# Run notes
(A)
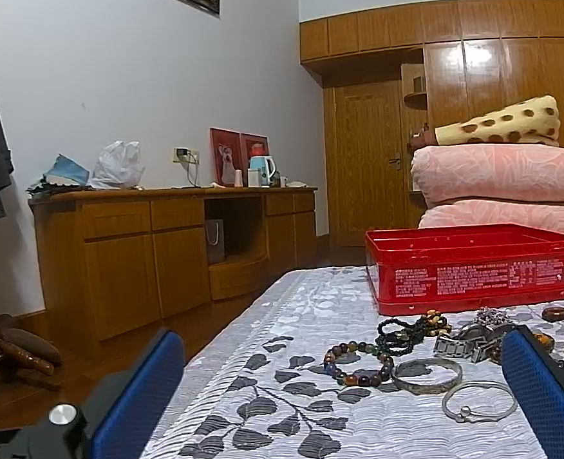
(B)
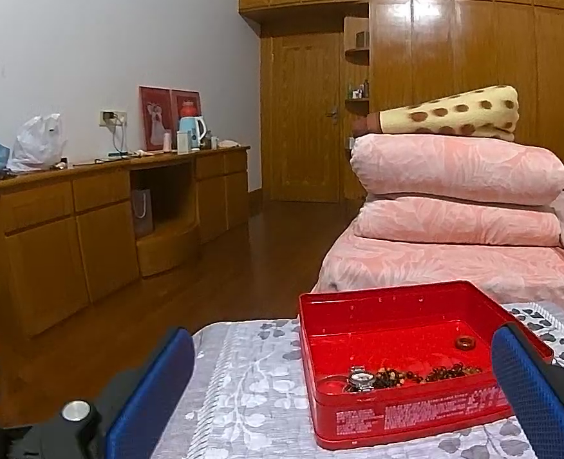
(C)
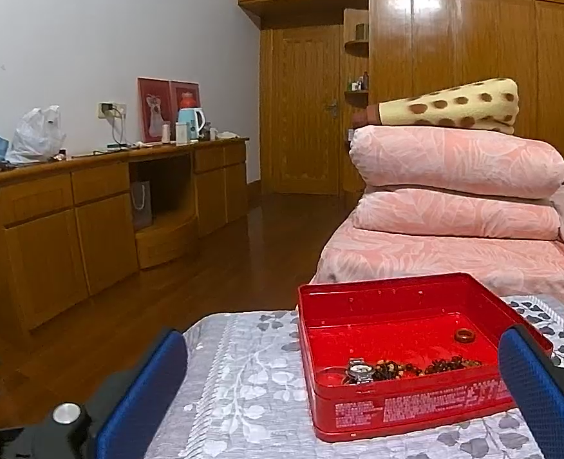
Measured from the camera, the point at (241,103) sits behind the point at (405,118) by 2.7 metres.
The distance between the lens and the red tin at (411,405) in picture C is 0.3 metres.
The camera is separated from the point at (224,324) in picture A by 1.8 metres.
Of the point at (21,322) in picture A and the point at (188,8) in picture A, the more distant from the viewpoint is the point at (188,8) in picture A.
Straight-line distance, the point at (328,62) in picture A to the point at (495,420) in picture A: 4.2 metres.
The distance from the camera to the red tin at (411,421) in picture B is 0.3 metres.
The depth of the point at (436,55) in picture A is 3.3 metres.
